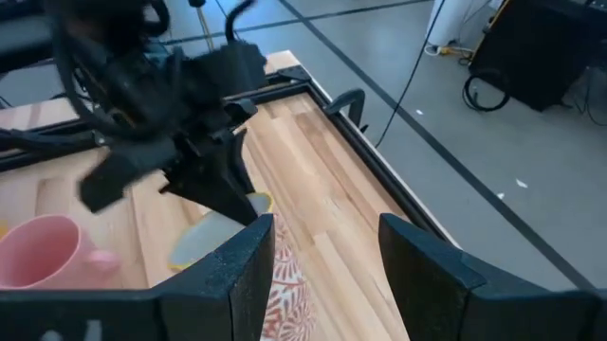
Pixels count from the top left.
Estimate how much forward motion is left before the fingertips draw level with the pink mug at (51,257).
21.7 centimeters
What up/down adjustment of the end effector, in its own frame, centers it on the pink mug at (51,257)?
down: 17.3 centimeters
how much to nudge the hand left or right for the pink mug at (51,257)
left: 31.7 centimeters
